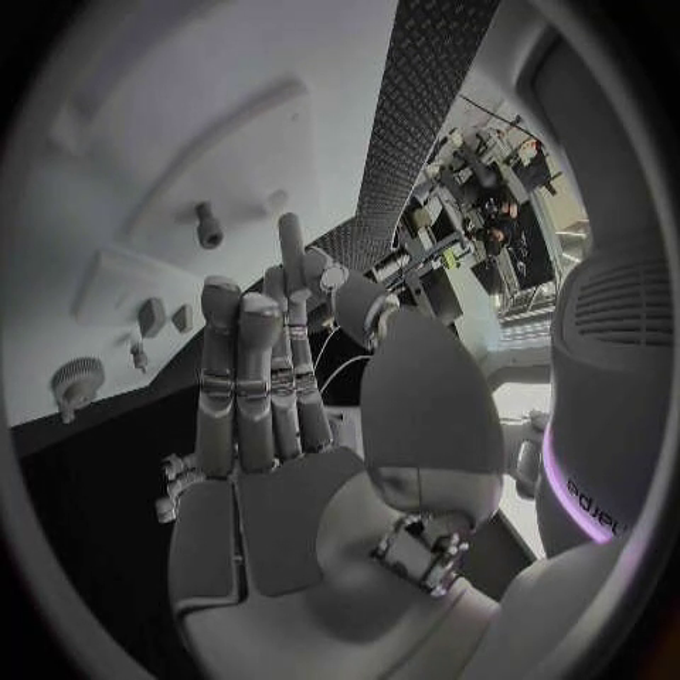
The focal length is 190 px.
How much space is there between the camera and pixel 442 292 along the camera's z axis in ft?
3.909

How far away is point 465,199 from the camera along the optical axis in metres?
1.810

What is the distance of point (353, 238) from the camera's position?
0.301 meters

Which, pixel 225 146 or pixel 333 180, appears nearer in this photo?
pixel 225 146

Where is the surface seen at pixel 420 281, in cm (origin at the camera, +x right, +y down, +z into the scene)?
(57.2, -31.1, 118.0)

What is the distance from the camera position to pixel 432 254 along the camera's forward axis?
1.129 meters

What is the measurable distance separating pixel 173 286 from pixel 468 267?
142.43 inches

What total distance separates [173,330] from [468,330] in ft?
12.204

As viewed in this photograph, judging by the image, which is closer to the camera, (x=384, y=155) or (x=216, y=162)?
(x=216, y=162)

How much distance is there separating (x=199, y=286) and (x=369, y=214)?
0.743ft

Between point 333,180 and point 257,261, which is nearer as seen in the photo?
point 333,180

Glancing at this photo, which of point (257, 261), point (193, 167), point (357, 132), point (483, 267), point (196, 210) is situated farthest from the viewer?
point (483, 267)

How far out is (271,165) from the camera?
92mm

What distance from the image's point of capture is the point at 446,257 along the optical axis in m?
1.188

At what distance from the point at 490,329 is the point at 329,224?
146.71 inches

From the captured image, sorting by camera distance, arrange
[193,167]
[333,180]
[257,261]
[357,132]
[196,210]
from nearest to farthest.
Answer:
[193,167] < [196,210] < [357,132] < [333,180] < [257,261]

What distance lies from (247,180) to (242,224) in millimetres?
34

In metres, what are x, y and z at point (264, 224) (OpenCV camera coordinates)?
(-0.057, -0.074, 0.137)

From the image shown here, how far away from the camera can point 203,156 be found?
60mm

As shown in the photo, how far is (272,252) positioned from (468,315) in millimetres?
3566

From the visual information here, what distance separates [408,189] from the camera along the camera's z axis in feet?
0.775

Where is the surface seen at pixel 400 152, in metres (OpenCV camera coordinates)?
(0.066, -0.151, 0.150)

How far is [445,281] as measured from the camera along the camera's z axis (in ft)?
3.859
